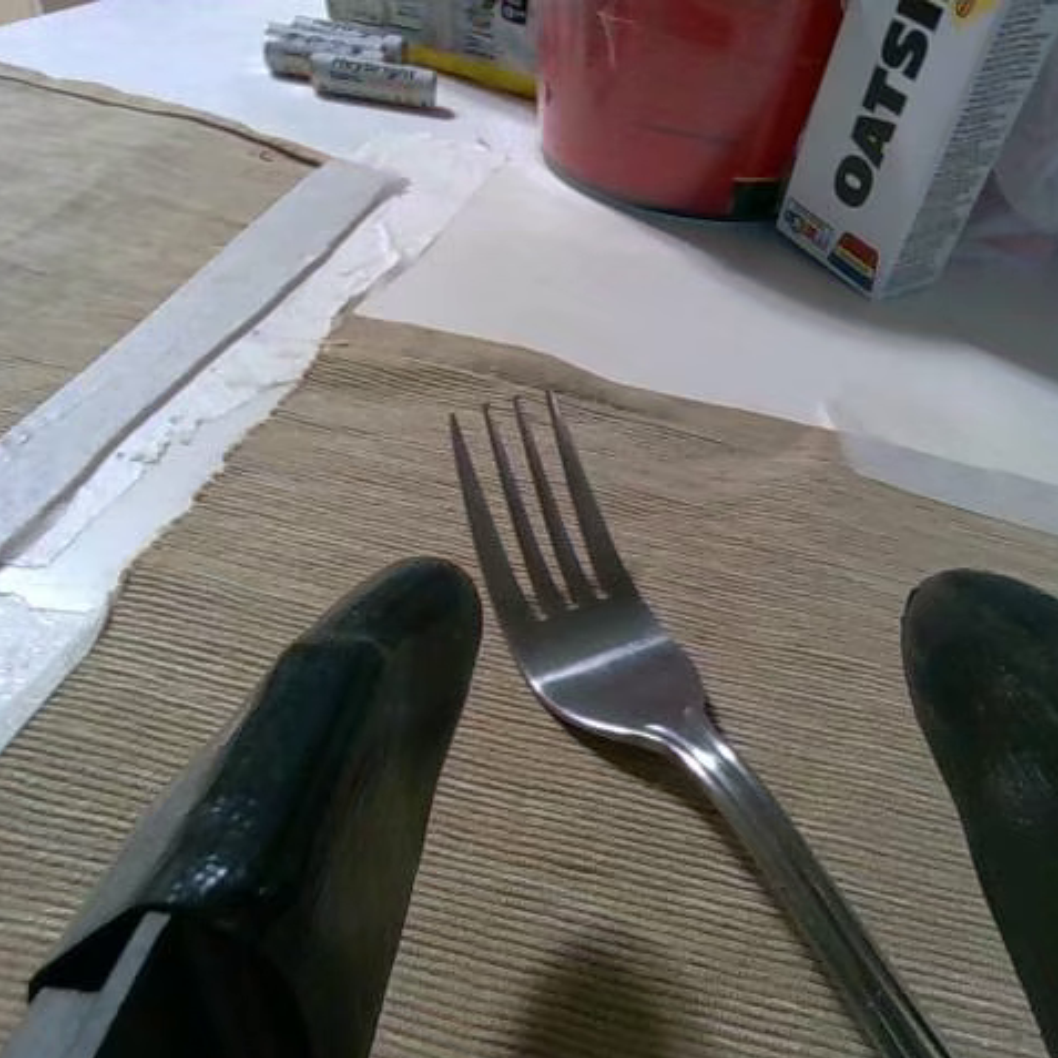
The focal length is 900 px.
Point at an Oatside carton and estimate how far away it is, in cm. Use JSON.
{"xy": [928, 83], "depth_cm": 23.1}
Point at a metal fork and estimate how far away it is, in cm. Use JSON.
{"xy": [593, 648], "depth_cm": 14.6}
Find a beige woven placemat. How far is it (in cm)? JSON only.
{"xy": [593, 926], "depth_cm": 11.3}
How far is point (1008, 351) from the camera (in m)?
0.255
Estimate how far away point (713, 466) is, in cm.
19.0
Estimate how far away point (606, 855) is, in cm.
12.1
